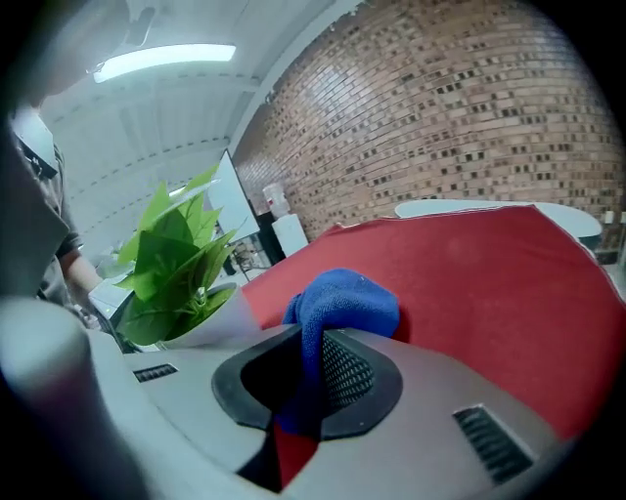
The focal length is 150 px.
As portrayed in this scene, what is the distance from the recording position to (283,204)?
208.5 cm

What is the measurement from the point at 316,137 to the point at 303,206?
947 millimetres

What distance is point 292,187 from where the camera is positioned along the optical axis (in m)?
2.079

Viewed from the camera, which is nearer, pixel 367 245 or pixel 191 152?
pixel 367 245

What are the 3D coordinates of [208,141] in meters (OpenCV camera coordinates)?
(-2.348, -2.611, 2.561)

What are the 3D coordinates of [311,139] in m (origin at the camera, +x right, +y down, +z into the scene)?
(0.016, -1.332, 1.481)

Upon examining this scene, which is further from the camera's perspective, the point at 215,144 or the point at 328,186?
the point at 215,144

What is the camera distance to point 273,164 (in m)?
2.130

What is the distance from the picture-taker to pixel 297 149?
168.8cm

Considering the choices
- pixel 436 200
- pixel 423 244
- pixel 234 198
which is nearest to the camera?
pixel 423 244

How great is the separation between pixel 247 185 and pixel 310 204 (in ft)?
6.224

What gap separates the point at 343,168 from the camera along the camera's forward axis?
4.664 ft

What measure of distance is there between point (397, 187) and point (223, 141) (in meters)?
3.929

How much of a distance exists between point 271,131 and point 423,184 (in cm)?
211.3

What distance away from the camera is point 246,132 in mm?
2176

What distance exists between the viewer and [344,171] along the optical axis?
1430mm

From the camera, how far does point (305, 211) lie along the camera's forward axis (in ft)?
7.035
